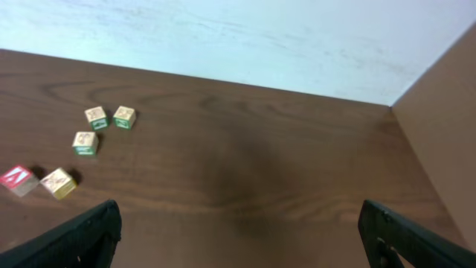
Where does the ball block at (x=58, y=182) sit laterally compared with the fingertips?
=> 28 centimetres left
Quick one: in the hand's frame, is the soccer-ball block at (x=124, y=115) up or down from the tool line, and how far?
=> 9 centimetres down
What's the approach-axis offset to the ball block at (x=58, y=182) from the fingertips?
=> 23 centimetres
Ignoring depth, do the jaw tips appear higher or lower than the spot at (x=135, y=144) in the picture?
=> lower
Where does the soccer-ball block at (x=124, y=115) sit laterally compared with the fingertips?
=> 22 centimetres left
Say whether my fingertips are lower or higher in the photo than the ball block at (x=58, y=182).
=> lower
